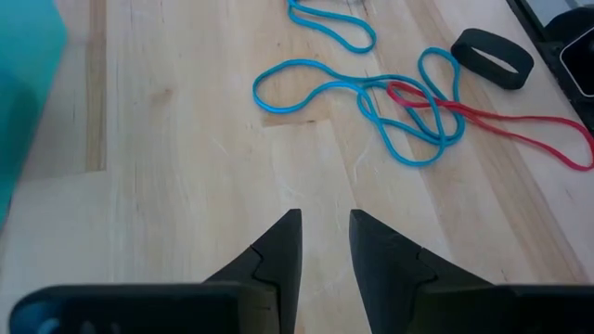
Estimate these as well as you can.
The shallow translucent green plastic bin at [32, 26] relative to the end effector axis, up/down, as seen from the wrist camera?
A. down 73mm B. up 73mm
Answer:
B
For the next grasp on the shallow translucent green plastic bin, shift left or shift right?
A. right B. left
Answer:
B
Would a 39mm advance of the TCP along its approach vector fall short of the shallow translucent green plastic bin?
A. Yes B. No
Answer:
A
